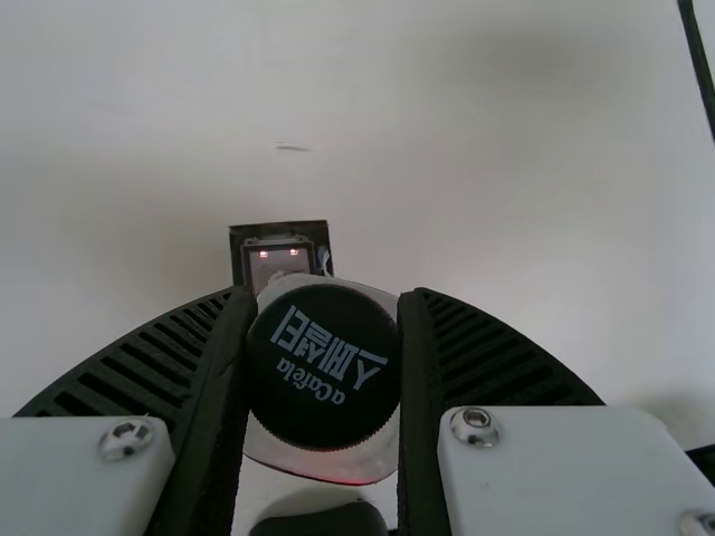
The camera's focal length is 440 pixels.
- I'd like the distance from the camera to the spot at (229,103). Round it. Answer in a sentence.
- It's 0.33 m away.
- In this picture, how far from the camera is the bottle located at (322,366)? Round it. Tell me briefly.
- Looks like 0.10 m.
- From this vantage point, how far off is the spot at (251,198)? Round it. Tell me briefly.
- About 0.32 m from the camera.
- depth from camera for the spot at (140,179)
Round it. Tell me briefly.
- Close to 0.30 m.
